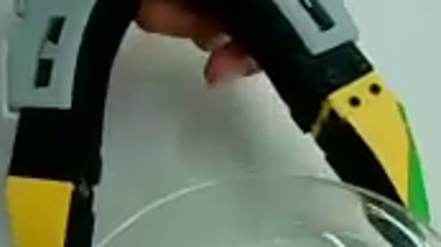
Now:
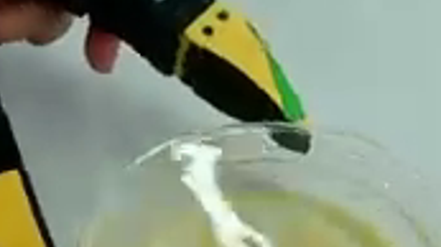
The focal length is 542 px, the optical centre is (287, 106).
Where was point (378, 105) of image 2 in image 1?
out of view
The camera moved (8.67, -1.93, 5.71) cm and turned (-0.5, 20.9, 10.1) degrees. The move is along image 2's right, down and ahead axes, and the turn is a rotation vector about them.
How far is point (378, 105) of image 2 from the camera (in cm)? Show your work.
Same point in image 1: out of view, so can't triangulate
Depth ≈ 25.2 cm
